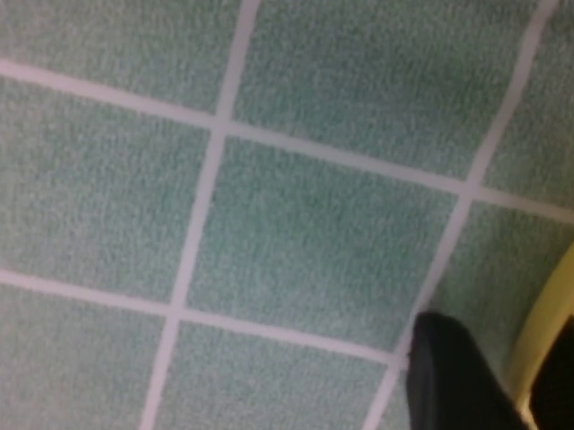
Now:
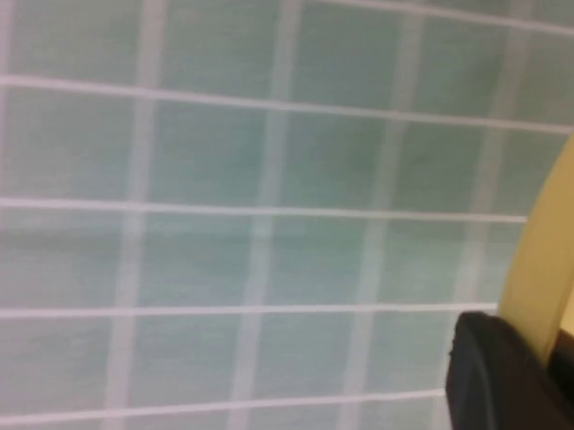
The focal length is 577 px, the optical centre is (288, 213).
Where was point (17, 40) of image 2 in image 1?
out of view
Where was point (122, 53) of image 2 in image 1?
out of view
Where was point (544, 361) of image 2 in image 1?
on the gripper
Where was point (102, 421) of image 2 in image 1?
[297, 351]
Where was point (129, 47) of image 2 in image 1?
out of view
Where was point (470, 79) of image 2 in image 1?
out of view
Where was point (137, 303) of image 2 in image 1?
[406, 164]
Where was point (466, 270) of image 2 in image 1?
out of view
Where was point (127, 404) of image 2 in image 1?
[343, 334]
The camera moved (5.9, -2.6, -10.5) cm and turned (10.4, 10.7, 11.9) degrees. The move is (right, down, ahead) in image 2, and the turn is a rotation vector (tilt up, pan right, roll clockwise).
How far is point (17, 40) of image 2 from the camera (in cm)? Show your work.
Match in image 1: out of view, so can't triangulate
Estimated depth ≈ 19.8 cm
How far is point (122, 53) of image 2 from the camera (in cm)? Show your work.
Match in image 1: out of view, so can't triangulate
Estimated depth ≈ 20.8 cm
